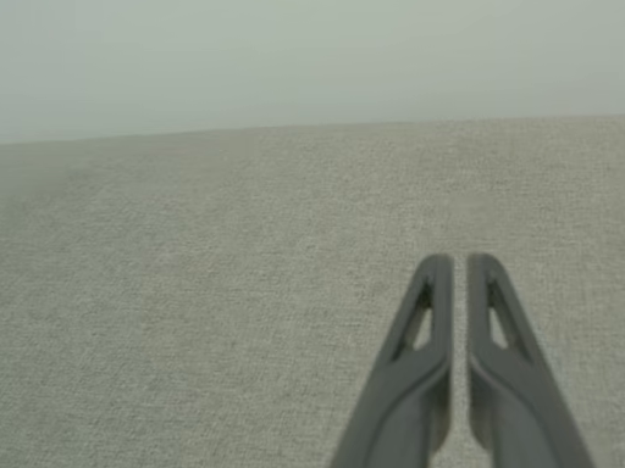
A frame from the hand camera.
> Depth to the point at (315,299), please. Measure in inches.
12.6 inches
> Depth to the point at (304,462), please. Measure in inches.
9.6 inches
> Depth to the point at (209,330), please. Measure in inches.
12.6 inches
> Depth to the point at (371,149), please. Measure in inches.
18.1 inches
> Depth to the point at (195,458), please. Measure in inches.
10.2 inches
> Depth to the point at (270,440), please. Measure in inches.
10.1 inches
